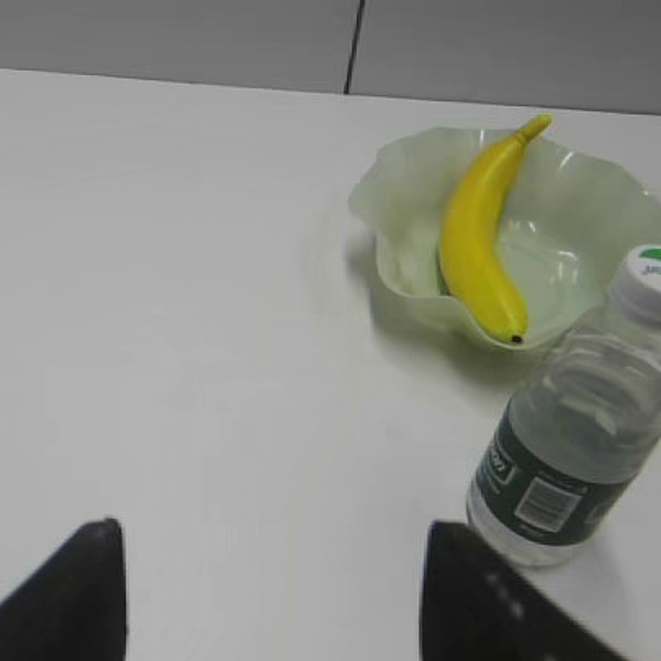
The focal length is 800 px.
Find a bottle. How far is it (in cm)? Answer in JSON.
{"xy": [575, 434], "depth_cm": 33.3}
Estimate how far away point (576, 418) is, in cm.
33.0
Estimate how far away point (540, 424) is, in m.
0.343
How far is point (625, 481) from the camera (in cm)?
34.7
